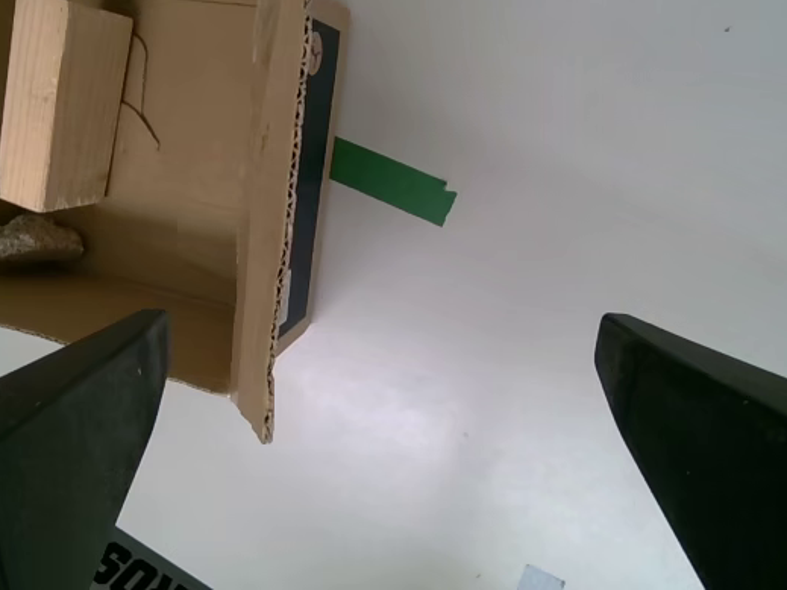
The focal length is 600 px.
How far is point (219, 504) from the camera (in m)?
0.421
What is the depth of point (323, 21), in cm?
30.7
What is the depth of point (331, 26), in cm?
31.9
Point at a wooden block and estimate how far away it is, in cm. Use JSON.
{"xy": [68, 47], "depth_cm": 32.8}
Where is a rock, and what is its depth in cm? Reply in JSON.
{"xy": [31, 237], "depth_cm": 37.6}
